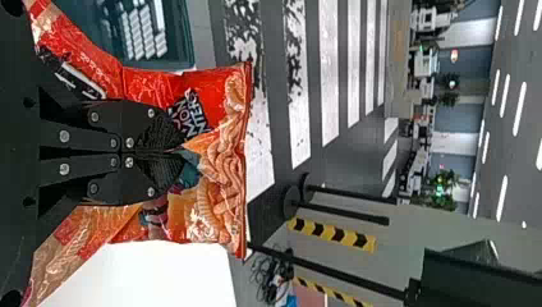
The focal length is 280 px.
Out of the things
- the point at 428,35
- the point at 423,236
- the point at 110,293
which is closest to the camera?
the point at 110,293

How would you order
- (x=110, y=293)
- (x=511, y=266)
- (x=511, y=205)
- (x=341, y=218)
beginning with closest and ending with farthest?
1. (x=110, y=293)
2. (x=511, y=266)
3. (x=341, y=218)
4. (x=511, y=205)

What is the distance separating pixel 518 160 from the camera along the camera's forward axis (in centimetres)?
606.9

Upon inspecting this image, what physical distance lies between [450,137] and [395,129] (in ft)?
22.553

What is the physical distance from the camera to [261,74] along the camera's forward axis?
6.714ft

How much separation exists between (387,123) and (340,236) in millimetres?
4939

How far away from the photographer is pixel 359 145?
181.29 inches

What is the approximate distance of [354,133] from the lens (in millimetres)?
4250

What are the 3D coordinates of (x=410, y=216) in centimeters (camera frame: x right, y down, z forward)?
(131.7, 61.0, 259.9)

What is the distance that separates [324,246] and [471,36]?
42.118ft

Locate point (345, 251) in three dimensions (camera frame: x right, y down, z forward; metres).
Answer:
(0.648, 0.862, 2.400)

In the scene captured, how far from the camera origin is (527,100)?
6.033 m

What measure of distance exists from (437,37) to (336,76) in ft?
23.781

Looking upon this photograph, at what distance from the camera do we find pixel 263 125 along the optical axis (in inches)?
84.53

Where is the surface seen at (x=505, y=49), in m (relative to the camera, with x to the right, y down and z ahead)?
(7.522, -3.310, 8.817)

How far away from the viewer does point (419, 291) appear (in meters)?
1.378

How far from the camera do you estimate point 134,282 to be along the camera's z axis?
499 mm

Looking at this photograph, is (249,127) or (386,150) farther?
(386,150)

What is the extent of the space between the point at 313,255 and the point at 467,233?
1.301 m

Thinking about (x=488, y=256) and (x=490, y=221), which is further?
(x=490, y=221)

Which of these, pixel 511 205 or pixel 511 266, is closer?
pixel 511 266

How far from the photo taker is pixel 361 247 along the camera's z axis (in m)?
2.272

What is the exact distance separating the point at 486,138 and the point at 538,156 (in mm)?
6204
